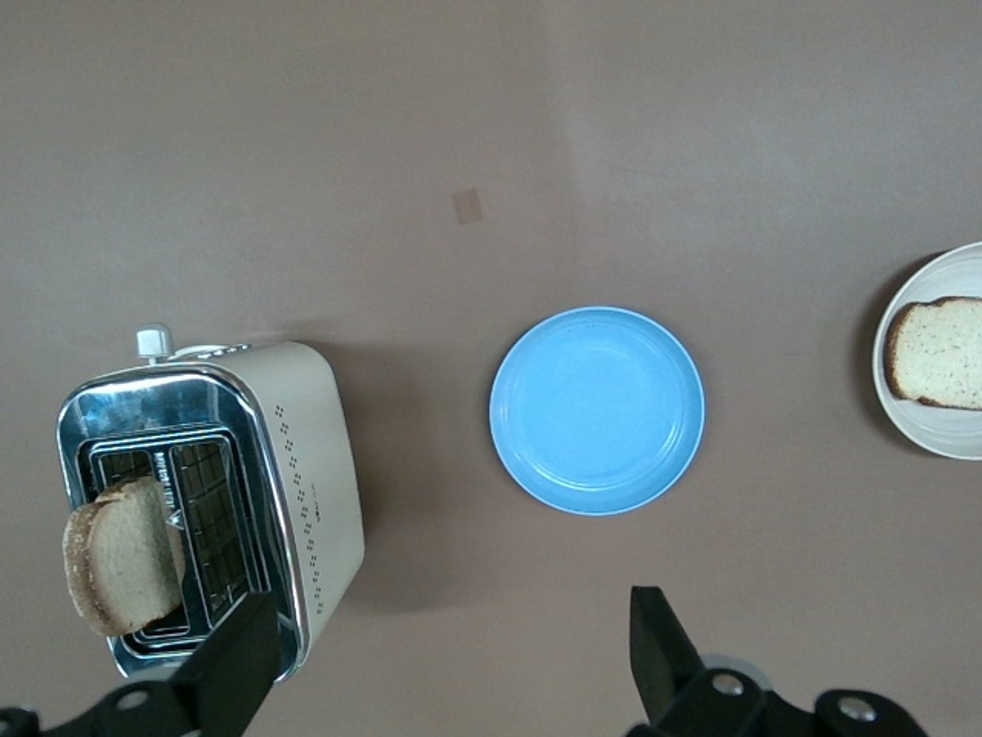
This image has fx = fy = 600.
Question: Is the blue plate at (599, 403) within a radius of 74 cm around the gripper fingertips?
Answer: Yes

